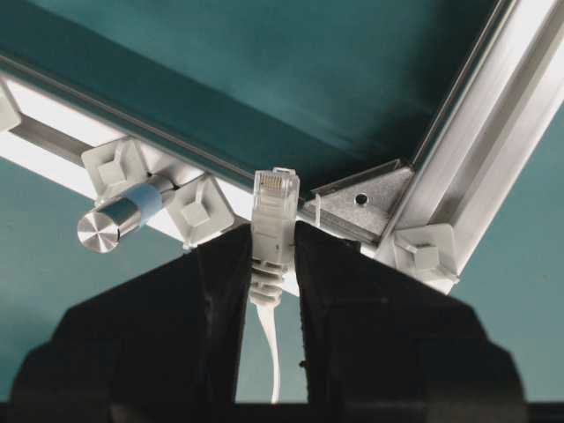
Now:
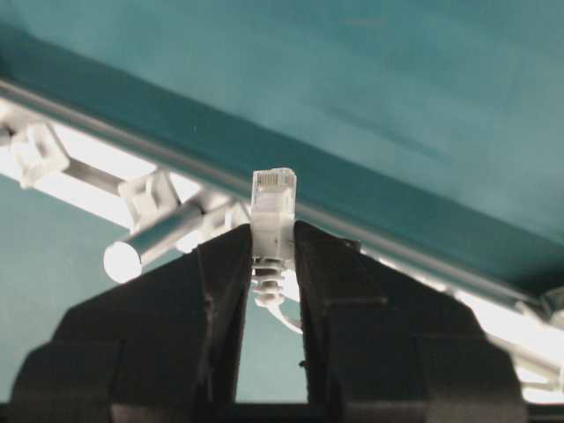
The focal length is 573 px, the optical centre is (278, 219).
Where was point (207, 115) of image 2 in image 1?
out of view
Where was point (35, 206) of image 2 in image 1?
out of view
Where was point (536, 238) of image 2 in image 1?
[307, 137]
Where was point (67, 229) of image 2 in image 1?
out of view
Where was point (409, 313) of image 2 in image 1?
on the gripper
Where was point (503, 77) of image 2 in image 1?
out of view
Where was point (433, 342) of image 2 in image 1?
on the gripper
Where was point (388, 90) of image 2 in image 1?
out of view
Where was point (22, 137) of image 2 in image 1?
out of view
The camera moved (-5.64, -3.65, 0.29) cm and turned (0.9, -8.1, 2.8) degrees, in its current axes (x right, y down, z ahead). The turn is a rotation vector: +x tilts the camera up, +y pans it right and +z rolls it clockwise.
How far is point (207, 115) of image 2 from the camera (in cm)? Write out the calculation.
Match in image 1: out of view, so can't triangulate
Depth by eye: about 23.5 cm
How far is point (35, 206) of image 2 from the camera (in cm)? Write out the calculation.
Match in image 1: out of view, so can't triangulate
Depth by eye: about 26.7 cm
